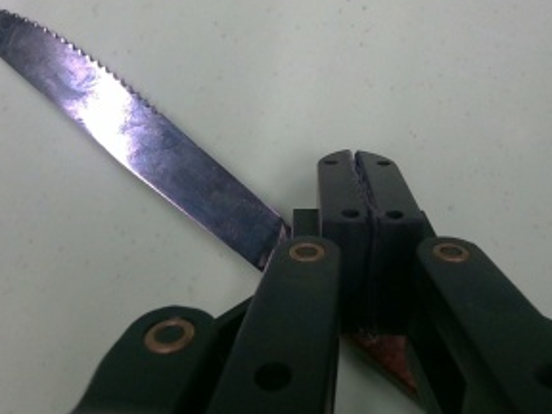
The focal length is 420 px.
<question>Does the spot at [48, 94] or the spot at [326, 242] sit farther from the camera?</question>
<answer>The spot at [48, 94]</answer>
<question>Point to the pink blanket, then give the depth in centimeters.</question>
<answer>Not in the image</answer>
<question>Point to a serrated blade.</question>
<answer>[137, 135]</answer>
